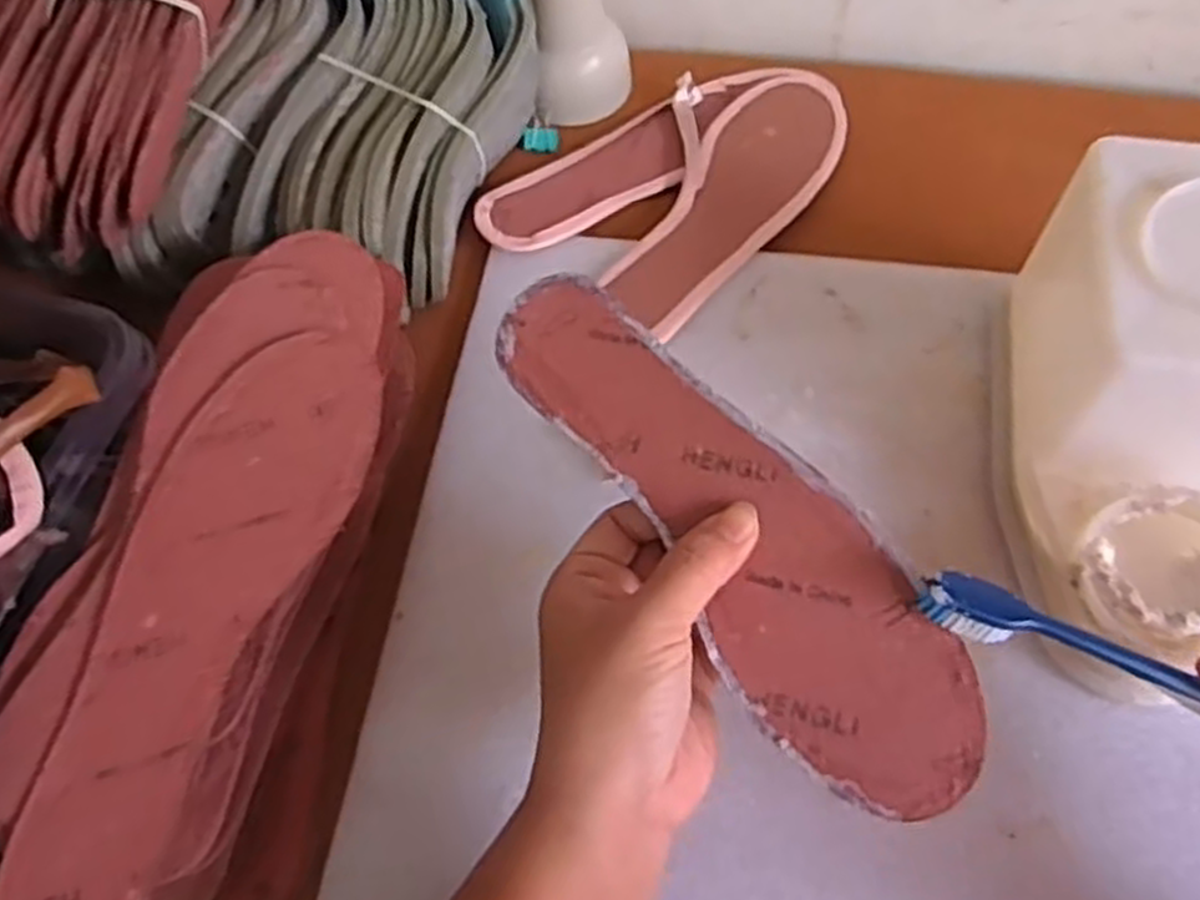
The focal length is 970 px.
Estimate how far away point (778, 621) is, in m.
0.329
